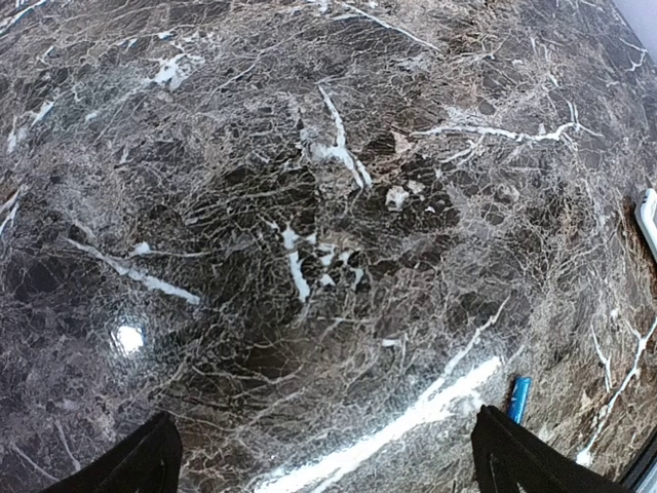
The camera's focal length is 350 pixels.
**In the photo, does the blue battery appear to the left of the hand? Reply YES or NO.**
NO

